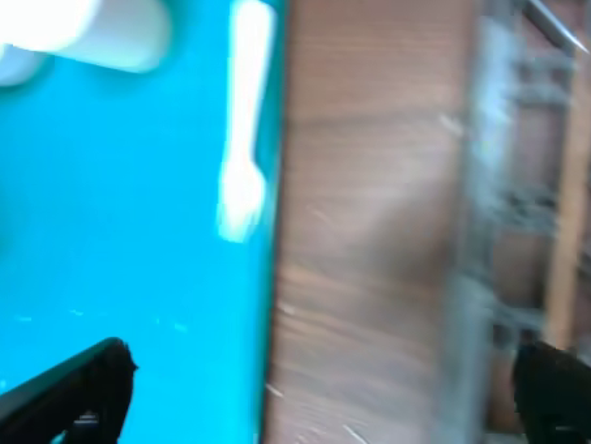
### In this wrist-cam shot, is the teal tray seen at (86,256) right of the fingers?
No

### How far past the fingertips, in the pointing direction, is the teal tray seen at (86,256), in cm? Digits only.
21.1

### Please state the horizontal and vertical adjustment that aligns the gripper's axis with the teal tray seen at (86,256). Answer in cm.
left by 18.6 and down by 10.1

